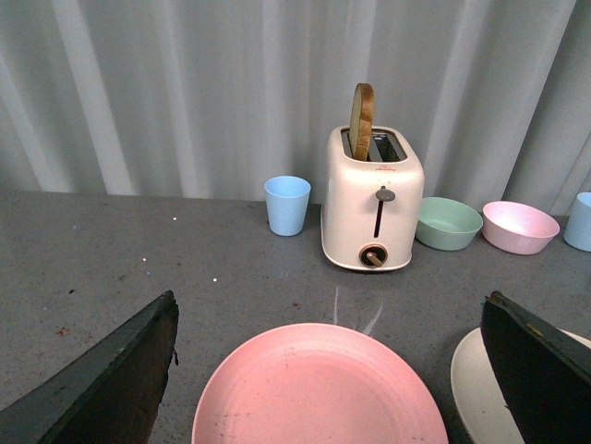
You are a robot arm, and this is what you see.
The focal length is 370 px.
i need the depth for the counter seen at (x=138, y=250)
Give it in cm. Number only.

59.3

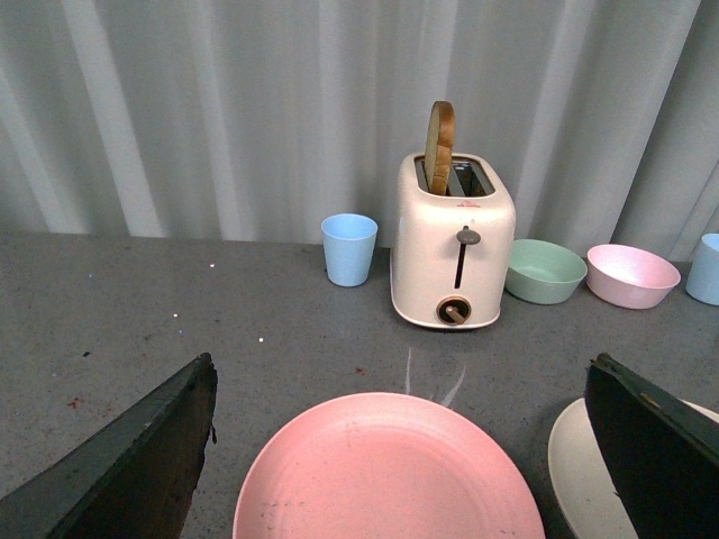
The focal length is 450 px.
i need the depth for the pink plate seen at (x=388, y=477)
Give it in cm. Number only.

38.7

